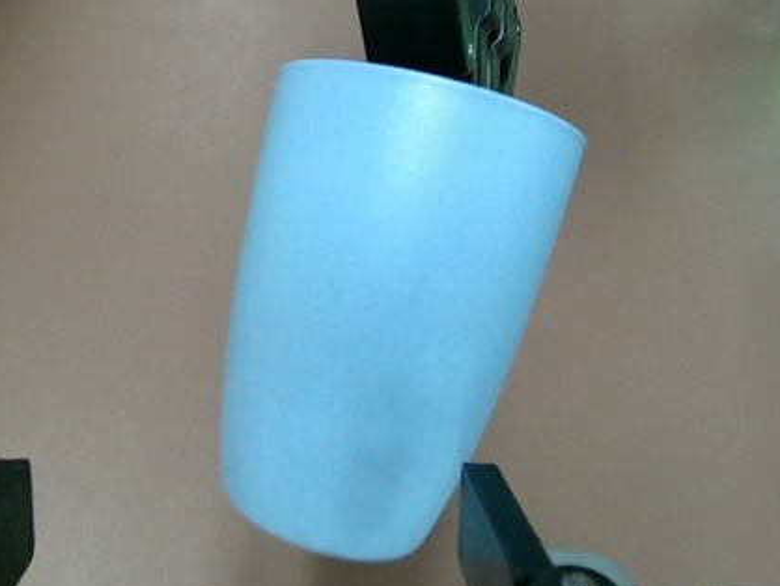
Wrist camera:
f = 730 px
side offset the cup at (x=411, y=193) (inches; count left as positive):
-1.4
